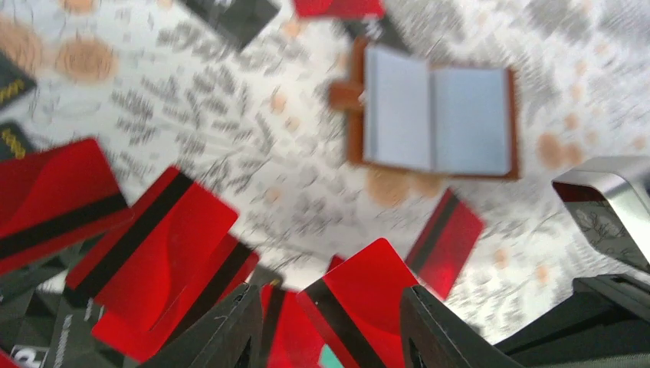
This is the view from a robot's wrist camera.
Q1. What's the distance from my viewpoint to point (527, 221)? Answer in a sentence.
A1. Point (527, 221) has a depth from the camera of 32.7 centimeters.

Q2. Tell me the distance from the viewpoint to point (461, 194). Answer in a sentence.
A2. The distance between the lens and point (461, 194) is 29.8 centimeters.

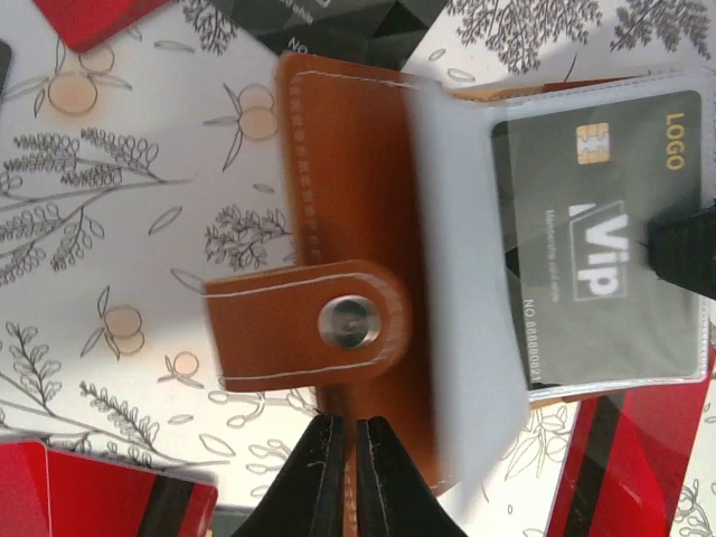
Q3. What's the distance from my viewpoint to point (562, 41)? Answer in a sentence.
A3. Point (562, 41) has a depth from the camera of 15.5 centimeters.

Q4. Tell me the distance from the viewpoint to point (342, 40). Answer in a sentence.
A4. The distance between the lens and point (342, 40) is 13.7 centimeters.

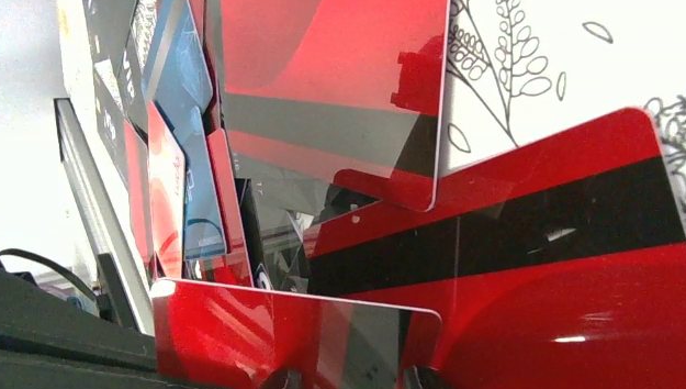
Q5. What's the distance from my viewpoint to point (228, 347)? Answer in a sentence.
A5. Point (228, 347) has a depth from the camera of 9.8 centimeters.

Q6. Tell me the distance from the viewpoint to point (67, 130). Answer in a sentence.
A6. The distance between the lens and point (67, 130) is 49.2 centimeters.

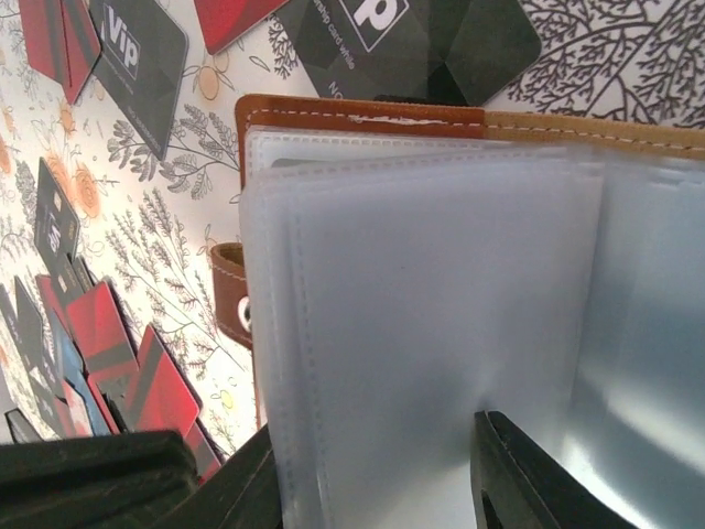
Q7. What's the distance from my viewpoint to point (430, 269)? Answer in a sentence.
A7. Point (430, 269) has a depth from the camera of 7.5 centimeters.

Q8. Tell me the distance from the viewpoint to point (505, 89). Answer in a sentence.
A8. The distance between the lens and point (505, 89) is 9.2 centimeters.

